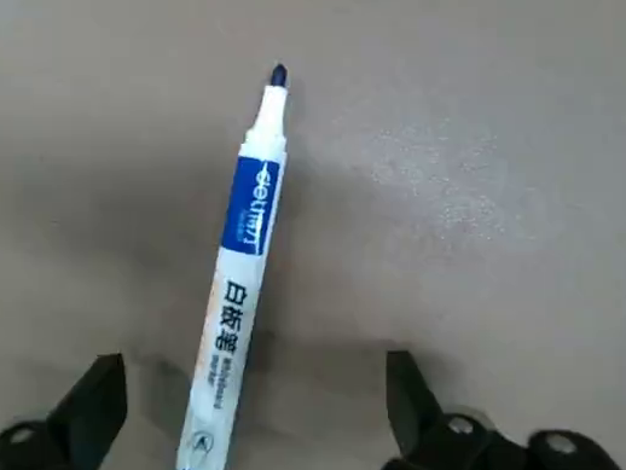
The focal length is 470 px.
(1) Measure the sideways offset of the marker at (215,392) from the jaws. Report lengths in inches.
Solution: left 0.5 in
